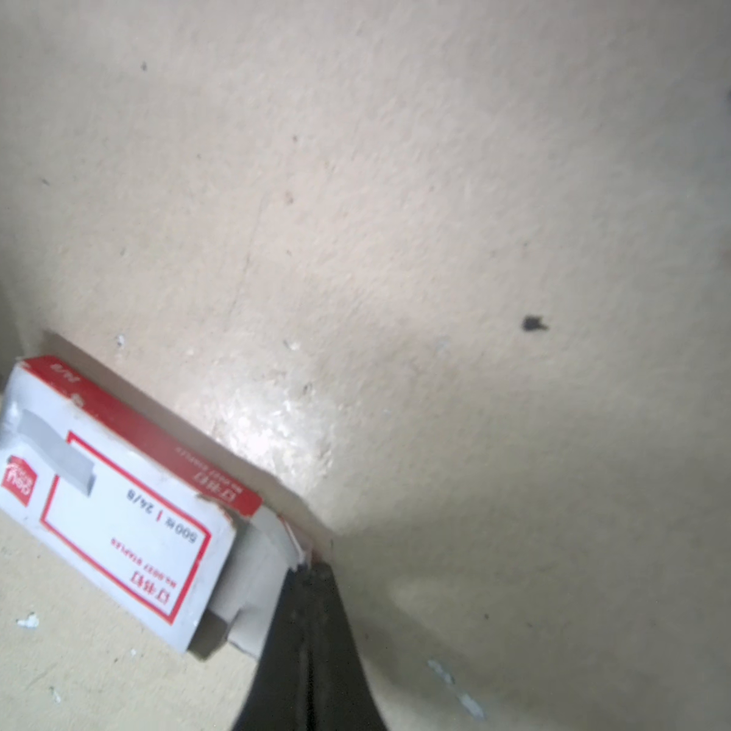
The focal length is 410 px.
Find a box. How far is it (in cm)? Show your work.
Position in the image: (158, 526)
Edges: (90, 579), (182, 445)
Apparent size = √((182 − 90)² + (579 − 445)²) = 163 px
Real size ≈ 4.1 cm
Distance from the camera = focal length × real size ÷ apparent size = 410 × 4.1 ÷ 163 = 10.3 cm
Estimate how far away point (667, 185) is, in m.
0.071
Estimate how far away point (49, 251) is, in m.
0.110
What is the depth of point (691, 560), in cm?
7.8
